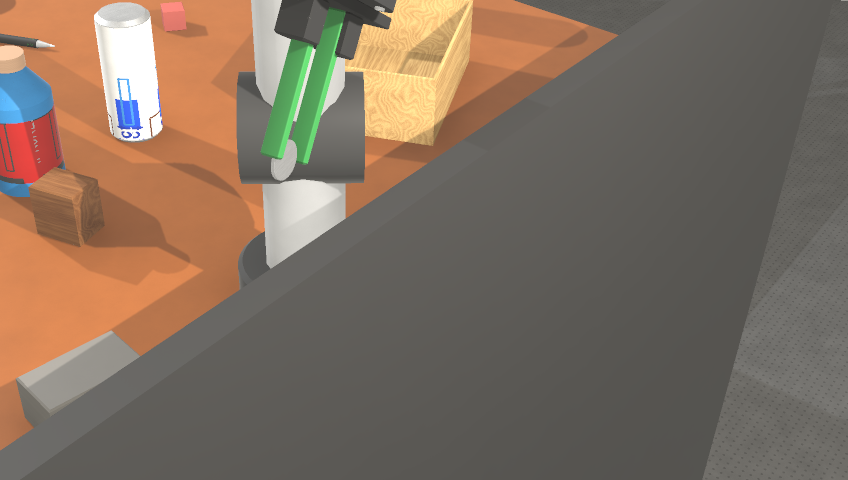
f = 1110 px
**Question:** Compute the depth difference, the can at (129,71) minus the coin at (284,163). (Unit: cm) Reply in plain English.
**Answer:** The depth of the can at (129,71) exceeds that of the coin at (284,163) by 56.8cm.

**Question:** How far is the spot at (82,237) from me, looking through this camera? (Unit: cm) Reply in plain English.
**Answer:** The spot at (82,237) lies at roughly 98.4cm from the camera.

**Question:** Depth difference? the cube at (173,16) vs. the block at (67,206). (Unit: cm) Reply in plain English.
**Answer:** Relative to the block at (67,206), the cube at (173,16) is further back by 37.4cm.

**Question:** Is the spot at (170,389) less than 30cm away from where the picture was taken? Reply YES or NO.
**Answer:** NO.

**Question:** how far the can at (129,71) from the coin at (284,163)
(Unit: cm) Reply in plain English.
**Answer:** The can at (129,71) and the coin at (284,163) sit about 62.4cm from each other.

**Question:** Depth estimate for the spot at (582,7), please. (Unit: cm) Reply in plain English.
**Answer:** The depth of the spot at (582,7) is 354.3cm.

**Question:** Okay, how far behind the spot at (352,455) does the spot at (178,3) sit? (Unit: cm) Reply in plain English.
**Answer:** The additional distance from the camera to the spot at (178,3), beyond the spot at (352,455), is 65.4cm.

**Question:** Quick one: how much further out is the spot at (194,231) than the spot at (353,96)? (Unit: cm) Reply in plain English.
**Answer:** Along the optical axis, the spot at (194,231) is offset behind the spot at (353,96) by 19.2cm.

